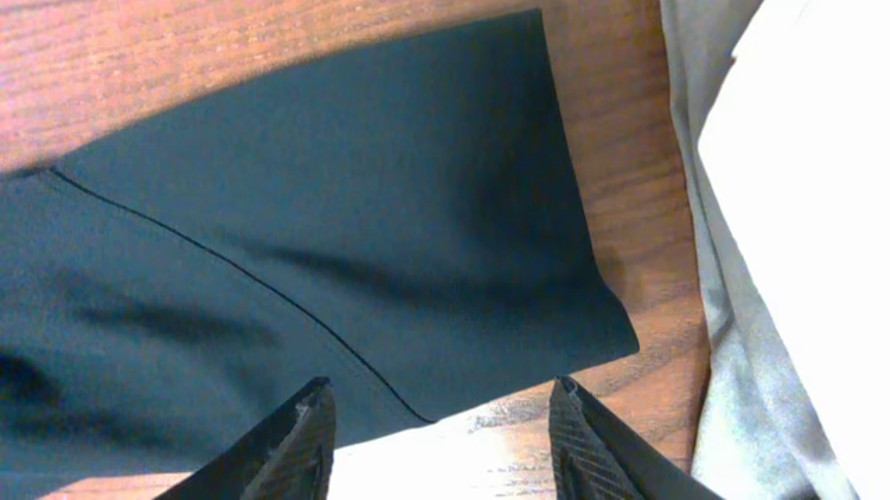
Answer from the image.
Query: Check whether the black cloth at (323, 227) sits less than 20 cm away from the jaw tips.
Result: Yes.
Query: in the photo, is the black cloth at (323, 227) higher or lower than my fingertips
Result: Higher.
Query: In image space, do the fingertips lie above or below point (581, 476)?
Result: Above.
